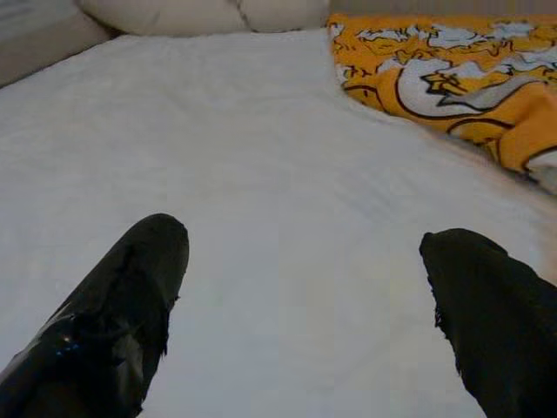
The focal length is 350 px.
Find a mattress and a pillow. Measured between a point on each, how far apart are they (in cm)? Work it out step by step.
Mattress: pixel (306, 193), depth ≈ 40.0 cm
Pillow: pixel (172, 17), depth ≈ 103.0 cm
Difference in the image plane ≈ 63.4 cm
Depth difference = 103.0 - 40.0 = 63.0 cm
Straight-line distance = sqrt(difference in the image plane^2 + depth difference^2) = sqrt(63.4^2 + 63.0^2) = 89.4 cm
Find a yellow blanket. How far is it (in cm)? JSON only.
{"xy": [479, 70], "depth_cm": 64.4}
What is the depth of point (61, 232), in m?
0.373
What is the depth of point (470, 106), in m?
0.438
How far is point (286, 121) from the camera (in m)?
0.556
